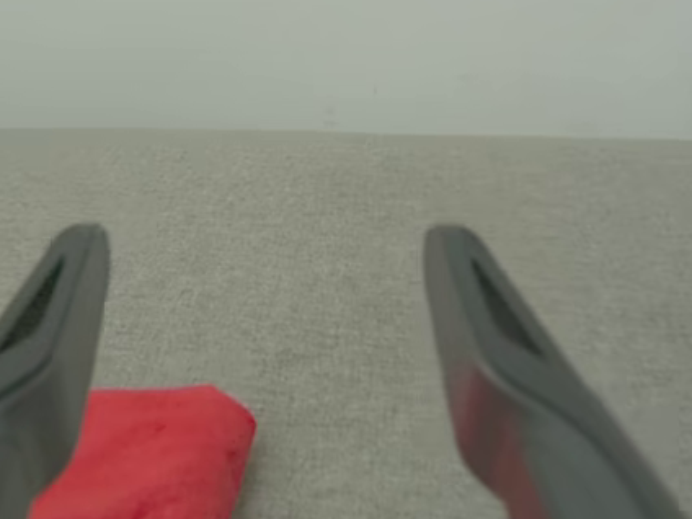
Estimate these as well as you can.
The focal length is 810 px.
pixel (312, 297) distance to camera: 32.5 cm.
